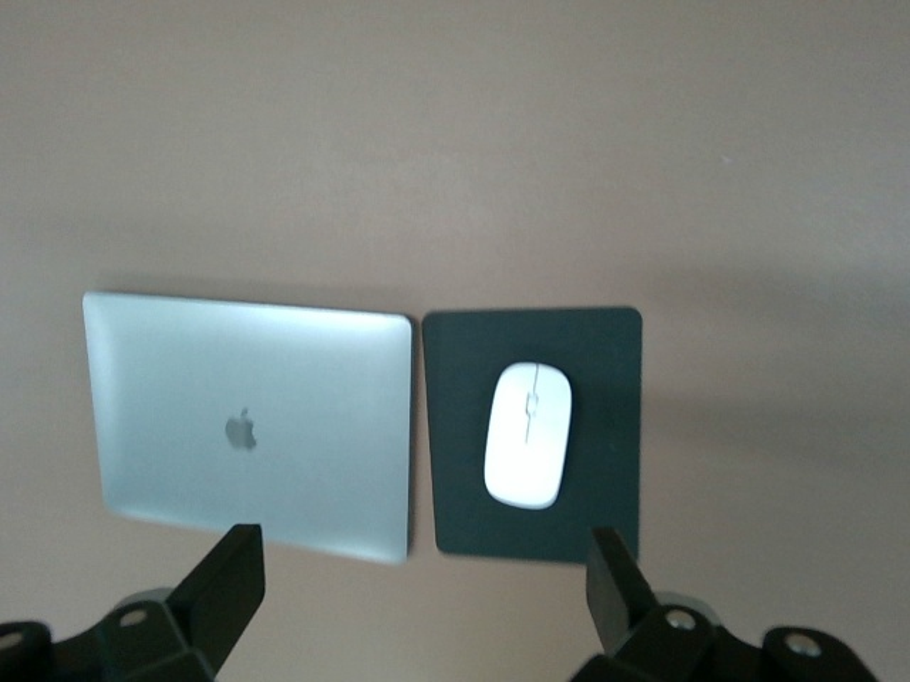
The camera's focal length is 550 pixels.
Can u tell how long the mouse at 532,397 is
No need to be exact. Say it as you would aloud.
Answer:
Eleven centimetres.
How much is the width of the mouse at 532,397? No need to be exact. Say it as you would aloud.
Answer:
Six centimetres.
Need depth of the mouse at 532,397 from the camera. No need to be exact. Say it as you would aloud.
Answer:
Forty centimetres.
